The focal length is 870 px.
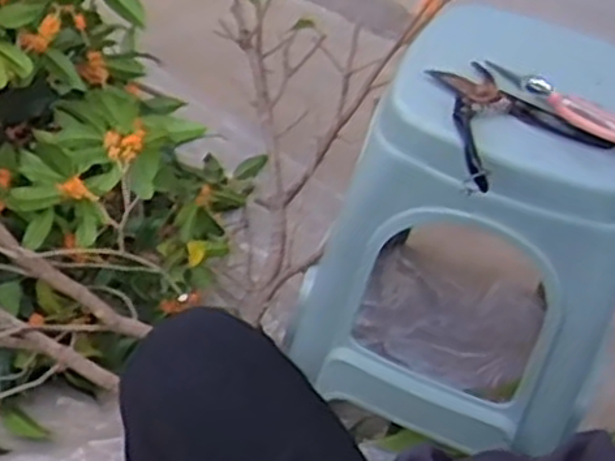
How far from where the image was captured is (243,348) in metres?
0.589

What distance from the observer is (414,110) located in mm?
881

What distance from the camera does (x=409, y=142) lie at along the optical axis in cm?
87.8

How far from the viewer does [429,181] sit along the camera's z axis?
34.31 inches

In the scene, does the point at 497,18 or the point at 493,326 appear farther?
the point at 493,326

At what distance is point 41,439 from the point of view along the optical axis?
1071 mm

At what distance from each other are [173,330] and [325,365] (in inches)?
19.62

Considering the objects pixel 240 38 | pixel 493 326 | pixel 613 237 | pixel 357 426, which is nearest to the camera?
pixel 613 237

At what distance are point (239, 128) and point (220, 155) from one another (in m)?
0.060

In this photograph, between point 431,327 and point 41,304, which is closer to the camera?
point 41,304

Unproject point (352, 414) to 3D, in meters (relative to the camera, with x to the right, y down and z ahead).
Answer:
(0.057, 0.236, 1.119)

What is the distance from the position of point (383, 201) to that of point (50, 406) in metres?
0.519

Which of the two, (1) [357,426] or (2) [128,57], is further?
(2) [128,57]

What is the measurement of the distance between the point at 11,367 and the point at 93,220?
0.701 feet

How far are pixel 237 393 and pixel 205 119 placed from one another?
1.087 meters

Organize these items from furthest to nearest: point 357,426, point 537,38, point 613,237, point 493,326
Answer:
point 493,326, point 357,426, point 537,38, point 613,237

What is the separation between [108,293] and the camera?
3.694 feet

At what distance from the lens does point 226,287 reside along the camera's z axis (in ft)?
4.125

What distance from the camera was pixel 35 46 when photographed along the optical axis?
47.79 inches

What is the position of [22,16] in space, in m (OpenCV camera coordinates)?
(-0.377, -0.284, 1.143)

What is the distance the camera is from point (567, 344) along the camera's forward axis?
36.75 inches

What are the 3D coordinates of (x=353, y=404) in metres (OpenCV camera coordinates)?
(0.057, 0.214, 1.075)

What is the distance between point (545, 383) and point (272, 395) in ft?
1.604
